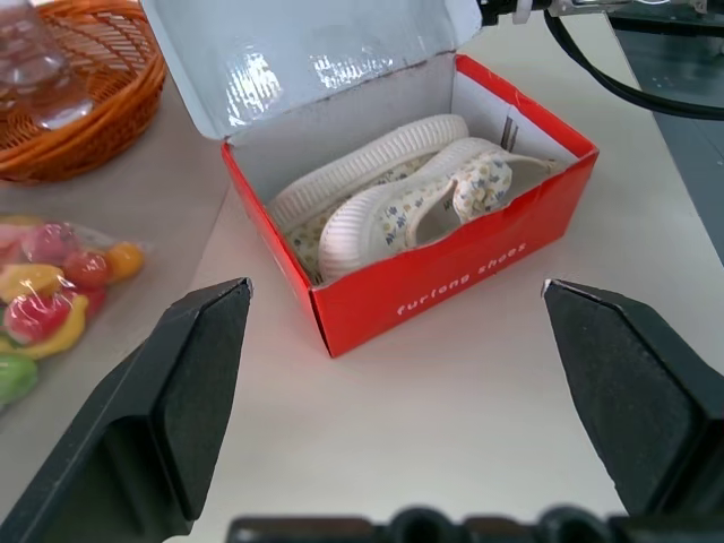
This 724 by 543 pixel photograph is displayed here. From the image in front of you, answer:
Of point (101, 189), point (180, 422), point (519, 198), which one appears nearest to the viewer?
point (180, 422)

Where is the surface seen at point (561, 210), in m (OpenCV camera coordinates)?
(0.116, -0.038, 0.258)

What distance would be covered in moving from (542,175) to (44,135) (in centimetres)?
35.4

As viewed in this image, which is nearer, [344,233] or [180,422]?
[180,422]

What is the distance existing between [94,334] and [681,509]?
0.32 metres

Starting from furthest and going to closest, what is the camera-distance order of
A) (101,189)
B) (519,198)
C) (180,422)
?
(101,189)
(519,198)
(180,422)

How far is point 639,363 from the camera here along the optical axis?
7.1 cm

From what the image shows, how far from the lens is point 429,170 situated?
25.8 cm

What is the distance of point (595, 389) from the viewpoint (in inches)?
3.26

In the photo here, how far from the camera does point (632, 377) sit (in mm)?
72

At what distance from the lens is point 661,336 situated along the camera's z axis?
0.07 meters

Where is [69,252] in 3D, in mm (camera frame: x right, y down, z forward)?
(-185, -15, 277)

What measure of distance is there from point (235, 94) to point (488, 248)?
6.87 inches

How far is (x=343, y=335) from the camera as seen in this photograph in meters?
0.24

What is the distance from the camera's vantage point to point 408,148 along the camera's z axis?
0.928 feet

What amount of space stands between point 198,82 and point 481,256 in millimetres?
192

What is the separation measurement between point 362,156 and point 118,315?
0.634 feet

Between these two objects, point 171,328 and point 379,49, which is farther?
point 379,49

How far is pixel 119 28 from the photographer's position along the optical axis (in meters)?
0.40

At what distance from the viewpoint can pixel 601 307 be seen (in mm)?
83

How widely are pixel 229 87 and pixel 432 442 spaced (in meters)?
0.23

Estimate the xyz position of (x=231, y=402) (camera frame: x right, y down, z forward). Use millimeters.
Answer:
(-26, 25, 88)
